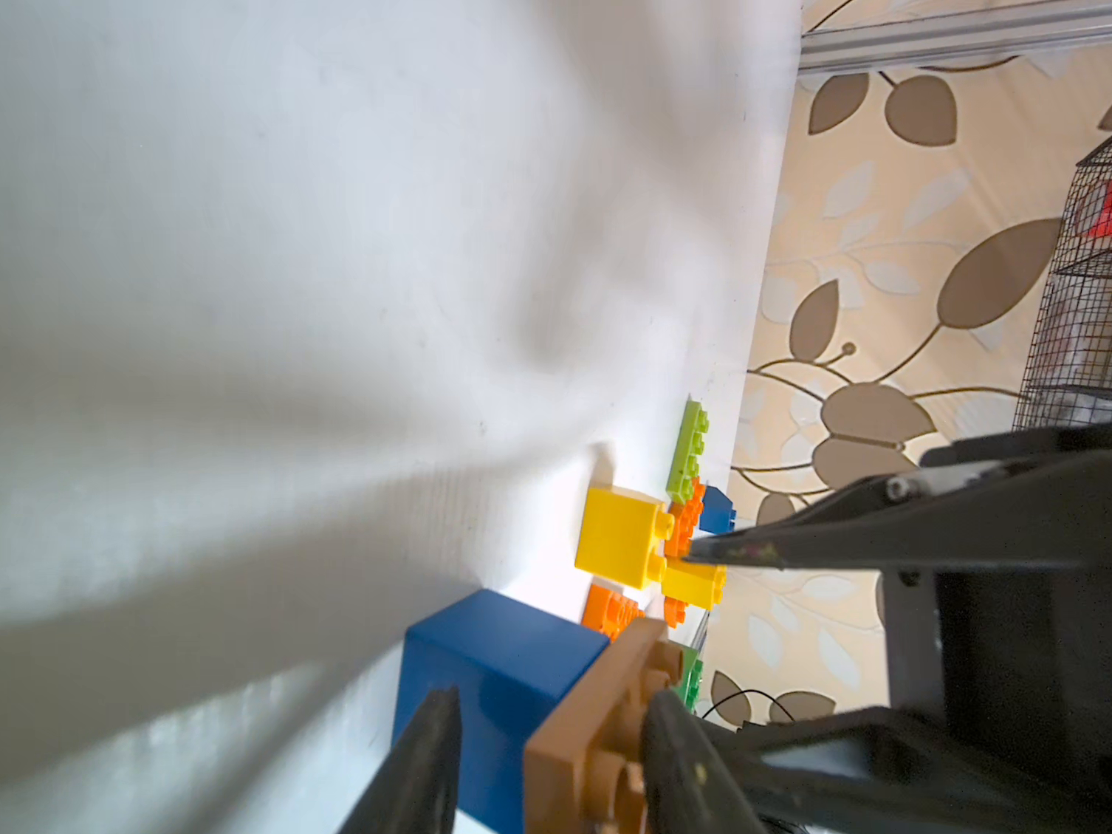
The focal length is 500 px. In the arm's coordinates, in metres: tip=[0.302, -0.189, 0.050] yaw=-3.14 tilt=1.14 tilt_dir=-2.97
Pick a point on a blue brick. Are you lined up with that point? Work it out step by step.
Blue brick: at (492, 648)
Spot straight below the gripper: (523, 703)
Offset right in the image ≈ 0.008 m (as if seen from straight overhead; perspective puts the point's pixel left of the landing spot)
Offset up in the image ≈ 0.002 m
Image right, in the arm's axes = (cos(yaw), sin(yaw)) = (cos(-3.14), sin(-3.14)) = (-1.000, -0.002)
Image up, in the arm's axes = (-sin(yaw), cos(yaw)) = (0.002, -1.000)
Move = offset right · image right + offset up · image up = 0.008 · (-1.000, -0.002) + 0.002 · (0.002, -1.000) = (-0.008, -0.002) m
New position = tip + move = (0.302, -0.189) + (-0.008, -0.002) = (0.294, -0.191) m
Length of the move = √((-0.008)² + (-0.002)²) = 0.008 m
Lined up (within 0.02 m)? 0.008 < 0.02, so yes
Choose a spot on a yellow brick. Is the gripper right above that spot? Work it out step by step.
Yellow brick: at (625, 524)
Spot straight below the gripper: (523, 703)
Offset right in the image ≈ 0.101 m
Offset up in the image ≈ -0.013 m (as if seen from straight overhead; perspective puts the point's pixel above the landing spot)
Image right, in the arm's axes = (cos(yaw), sin(yaw)) = (cos(-3.14), sin(-3.14)) = (-1.000, -0.002)
Image up, in the arm's axes = (-sin(yaw), cos(yaw)) = (0.002, -1.000)
Move = offset right · image right + offset up · image up = 0.101 · (-1.000, -0.002) + (-0.013) · (0.002, -1.000) = (-0.101, 0.013) m
New position = tip + move = (0.302, -0.189) + (-0.101, 0.013) = (0.201, -0.176) m
Length of the move = √((-0.101)² + 0.013²) = 0.102 m
Lined up (within 0.02 m)? 0.102 ≥ 0.02, so no
